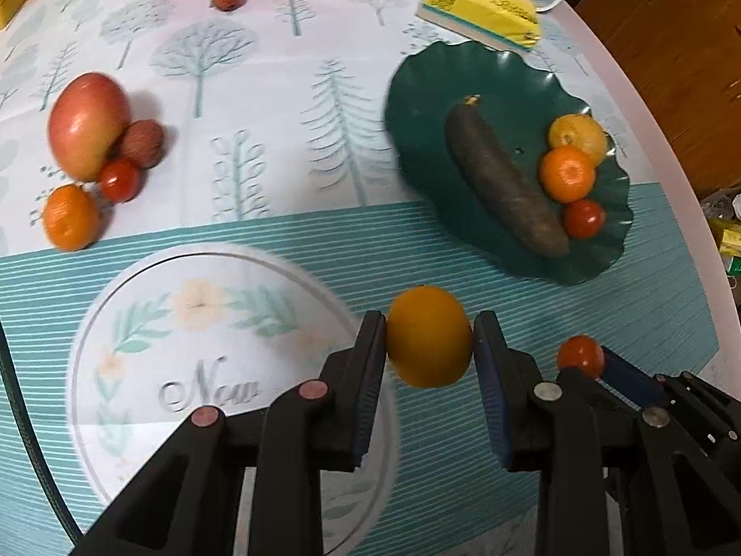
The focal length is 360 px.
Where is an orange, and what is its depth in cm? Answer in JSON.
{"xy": [430, 337], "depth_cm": 10.9}
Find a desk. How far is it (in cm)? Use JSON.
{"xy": [309, 126], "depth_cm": 24.8}
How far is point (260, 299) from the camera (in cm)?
18.9
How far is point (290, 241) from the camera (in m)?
0.209
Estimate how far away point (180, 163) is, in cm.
20.1
